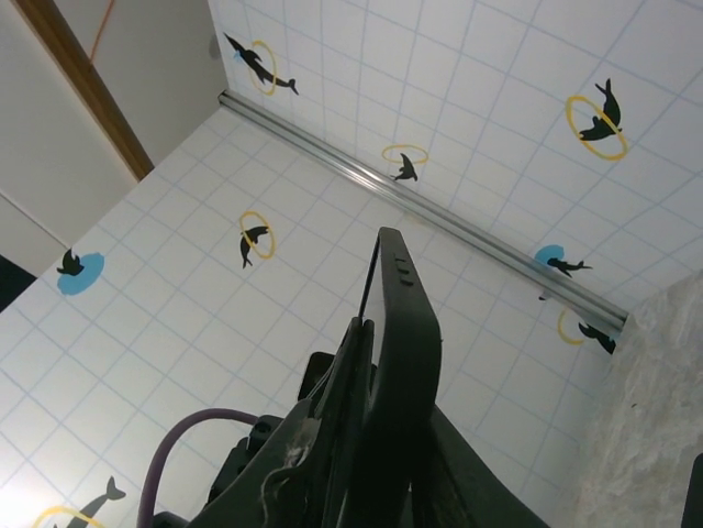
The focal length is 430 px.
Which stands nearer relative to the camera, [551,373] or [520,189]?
[520,189]

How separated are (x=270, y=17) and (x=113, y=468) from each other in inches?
30.69

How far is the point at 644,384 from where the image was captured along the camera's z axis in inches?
22.62

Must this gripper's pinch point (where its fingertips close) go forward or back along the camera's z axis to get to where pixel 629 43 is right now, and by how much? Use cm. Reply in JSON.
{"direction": "forward", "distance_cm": 36.3}

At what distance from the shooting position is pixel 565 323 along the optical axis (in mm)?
809

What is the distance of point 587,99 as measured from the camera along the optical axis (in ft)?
1.744

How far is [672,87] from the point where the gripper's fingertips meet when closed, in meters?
0.558

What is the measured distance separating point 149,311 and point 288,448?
0.795 m

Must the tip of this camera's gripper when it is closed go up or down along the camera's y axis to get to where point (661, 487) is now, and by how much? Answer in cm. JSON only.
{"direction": "down", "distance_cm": 19.4}

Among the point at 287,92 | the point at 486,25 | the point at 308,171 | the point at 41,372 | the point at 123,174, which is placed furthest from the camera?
the point at 123,174

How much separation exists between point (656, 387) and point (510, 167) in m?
0.371

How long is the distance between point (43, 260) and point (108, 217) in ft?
5.049

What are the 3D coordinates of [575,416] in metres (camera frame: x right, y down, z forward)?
(0.379, 0.262, 0.737)

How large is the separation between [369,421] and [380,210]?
82.7cm

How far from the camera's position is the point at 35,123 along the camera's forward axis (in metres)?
1.654

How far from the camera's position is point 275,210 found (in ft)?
2.872

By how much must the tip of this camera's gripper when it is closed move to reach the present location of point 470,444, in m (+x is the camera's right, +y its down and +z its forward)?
(0.189, 0.265, 0.616)

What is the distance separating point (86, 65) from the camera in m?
1.662

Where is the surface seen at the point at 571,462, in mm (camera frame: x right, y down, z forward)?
(322, 295, 635)

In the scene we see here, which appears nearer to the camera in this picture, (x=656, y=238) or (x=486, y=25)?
(x=486, y=25)

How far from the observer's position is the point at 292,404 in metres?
0.724

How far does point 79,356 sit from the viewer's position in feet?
2.418

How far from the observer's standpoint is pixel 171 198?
87.3 cm

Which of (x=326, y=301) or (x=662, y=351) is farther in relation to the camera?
(x=326, y=301)

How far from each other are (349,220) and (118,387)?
1.688 ft

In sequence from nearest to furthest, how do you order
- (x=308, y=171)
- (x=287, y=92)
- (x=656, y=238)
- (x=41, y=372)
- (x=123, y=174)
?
(x=656, y=238) < (x=41, y=372) < (x=287, y=92) < (x=308, y=171) < (x=123, y=174)

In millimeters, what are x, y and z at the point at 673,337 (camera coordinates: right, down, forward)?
(430, 98, 574)
